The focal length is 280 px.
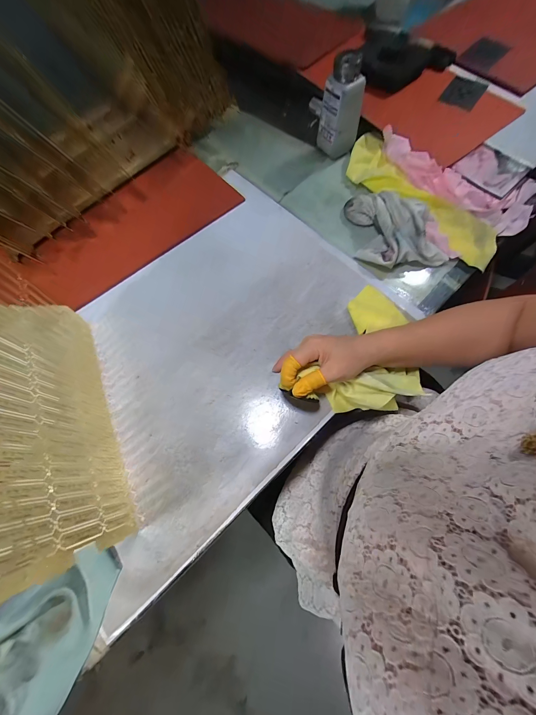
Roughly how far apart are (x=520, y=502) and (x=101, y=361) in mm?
451

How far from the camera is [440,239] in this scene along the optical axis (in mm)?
422

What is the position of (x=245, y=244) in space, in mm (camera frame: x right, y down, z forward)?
(-35, -177, 433)

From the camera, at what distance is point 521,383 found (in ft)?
0.63

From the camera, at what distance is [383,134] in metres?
0.49

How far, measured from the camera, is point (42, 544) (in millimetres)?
193

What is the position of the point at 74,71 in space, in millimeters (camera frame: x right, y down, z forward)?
(-429, -633, 613)

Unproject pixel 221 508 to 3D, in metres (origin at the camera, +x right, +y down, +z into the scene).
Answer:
(-0.054, 0.176, 0.322)

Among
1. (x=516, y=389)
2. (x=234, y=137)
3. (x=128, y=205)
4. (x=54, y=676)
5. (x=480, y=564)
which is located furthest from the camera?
(x=234, y=137)

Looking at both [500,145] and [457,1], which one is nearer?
[500,145]

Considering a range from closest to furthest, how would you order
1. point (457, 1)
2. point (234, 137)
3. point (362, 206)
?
point (362, 206), point (234, 137), point (457, 1)

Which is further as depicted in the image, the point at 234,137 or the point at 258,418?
the point at 234,137

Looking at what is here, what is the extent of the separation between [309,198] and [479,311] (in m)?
0.33

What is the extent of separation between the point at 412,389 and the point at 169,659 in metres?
1.26

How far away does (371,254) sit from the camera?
415 mm

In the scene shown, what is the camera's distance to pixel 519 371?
0.673 feet

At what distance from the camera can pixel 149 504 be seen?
33.1 cm

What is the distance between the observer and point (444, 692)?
99 mm

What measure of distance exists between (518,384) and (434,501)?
107 mm

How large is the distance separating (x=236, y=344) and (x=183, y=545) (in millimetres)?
250

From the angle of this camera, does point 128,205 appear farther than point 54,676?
Yes

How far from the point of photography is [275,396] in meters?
0.36

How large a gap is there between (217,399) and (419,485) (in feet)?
0.84
